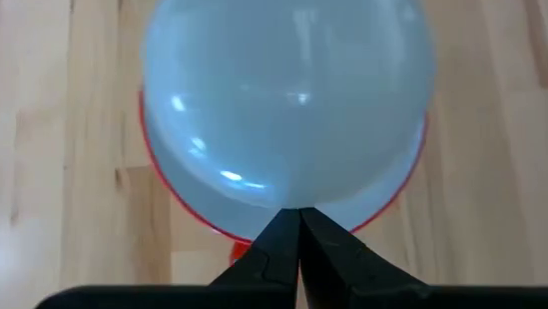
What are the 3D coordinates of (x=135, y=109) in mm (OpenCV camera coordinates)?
(-122, -39, 282)

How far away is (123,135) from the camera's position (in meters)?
0.278

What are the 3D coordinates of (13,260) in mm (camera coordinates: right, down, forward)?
(-218, 88, 262)

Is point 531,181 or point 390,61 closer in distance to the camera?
point 390,61

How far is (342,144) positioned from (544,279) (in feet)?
0.790

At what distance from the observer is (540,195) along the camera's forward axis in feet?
0.827

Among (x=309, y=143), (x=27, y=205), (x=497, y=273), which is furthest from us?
(x=27, y=205)

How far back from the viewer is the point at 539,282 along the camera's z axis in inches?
9.46

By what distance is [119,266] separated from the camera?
257mm

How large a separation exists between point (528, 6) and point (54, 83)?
1.392 ft

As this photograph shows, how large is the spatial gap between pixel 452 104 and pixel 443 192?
0.074 metres

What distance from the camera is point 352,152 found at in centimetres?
11.2

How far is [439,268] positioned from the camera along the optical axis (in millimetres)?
245

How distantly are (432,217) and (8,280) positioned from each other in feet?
1.144

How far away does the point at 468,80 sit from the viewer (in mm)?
272

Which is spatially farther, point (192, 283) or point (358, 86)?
point (192, 283)

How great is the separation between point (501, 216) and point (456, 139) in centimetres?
6.8

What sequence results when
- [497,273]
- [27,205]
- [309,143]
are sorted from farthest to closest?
[27,205] → [497,273] → [309,143]

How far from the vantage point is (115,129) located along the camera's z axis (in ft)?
0.916

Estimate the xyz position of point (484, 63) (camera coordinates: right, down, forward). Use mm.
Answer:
(177, -77, 274)

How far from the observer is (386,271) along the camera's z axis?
6.2 centimetres

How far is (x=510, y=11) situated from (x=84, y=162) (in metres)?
0.390

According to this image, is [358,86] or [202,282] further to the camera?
[202,282]
